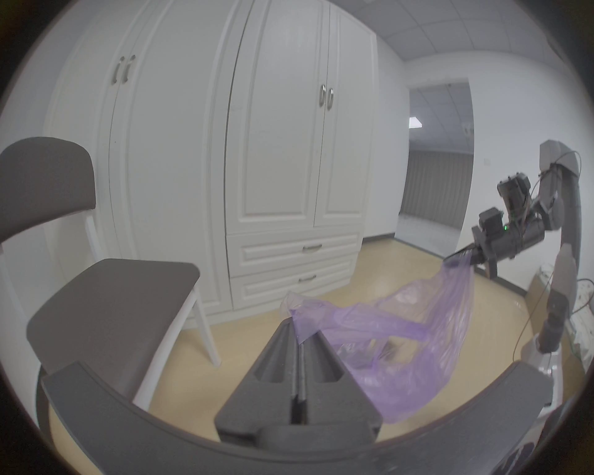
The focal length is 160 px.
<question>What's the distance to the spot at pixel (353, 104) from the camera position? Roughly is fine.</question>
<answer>25 inches</answer>
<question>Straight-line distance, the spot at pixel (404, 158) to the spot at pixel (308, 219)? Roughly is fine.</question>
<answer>89 inches</answer>
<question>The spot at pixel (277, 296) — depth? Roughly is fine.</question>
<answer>31 inches</answer>
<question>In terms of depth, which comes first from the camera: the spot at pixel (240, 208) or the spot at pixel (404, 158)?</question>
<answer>the spot at pixel (240, 208)</answer>
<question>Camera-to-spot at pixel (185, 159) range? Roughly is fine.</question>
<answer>16 inches</answer>
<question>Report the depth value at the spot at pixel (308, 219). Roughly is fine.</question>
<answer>29 inches</answer>
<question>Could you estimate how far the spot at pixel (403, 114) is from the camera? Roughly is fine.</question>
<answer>66 inches</answer>
